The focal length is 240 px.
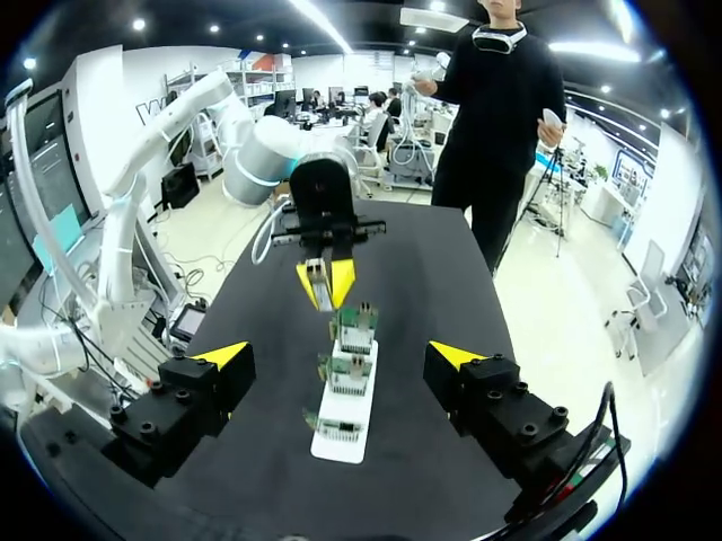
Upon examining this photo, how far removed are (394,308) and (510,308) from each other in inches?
54.70

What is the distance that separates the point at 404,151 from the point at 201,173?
3.03 m

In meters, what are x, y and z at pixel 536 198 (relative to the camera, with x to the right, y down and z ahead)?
(2.528, -0.870, 2.375)

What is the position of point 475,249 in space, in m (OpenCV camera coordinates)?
(0.364, -0.040, 0.612)

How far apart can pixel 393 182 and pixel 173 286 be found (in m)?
2.37

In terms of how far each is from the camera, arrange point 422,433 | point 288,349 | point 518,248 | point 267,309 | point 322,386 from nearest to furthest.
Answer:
point 422,433
point 322,386
point 288,349
point 267,309
point 518,248

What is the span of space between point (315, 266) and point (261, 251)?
497 millimetres

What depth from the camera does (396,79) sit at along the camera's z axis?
3967 millimetres

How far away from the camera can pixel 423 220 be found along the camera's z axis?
720mm

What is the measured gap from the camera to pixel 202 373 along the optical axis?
0.06 metres

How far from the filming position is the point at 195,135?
2.62m

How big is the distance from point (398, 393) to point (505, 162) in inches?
32.59

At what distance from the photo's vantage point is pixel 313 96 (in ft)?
8.72

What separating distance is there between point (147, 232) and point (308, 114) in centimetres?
236.7

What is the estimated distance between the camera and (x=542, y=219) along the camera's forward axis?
7.214 feet

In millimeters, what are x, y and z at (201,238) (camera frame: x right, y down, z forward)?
(-1431, -247, 2013)

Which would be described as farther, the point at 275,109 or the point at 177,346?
the point at 275,109

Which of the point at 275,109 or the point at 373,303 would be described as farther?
the point at 275,109

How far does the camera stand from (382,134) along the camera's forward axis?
99.42 inches

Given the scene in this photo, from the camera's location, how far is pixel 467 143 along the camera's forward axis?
74.9 centimetres

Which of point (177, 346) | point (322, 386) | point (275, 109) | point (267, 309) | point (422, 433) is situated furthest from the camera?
point (275, 109)

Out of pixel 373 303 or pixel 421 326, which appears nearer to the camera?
pixel 421 326

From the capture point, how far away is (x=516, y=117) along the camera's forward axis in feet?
1.79
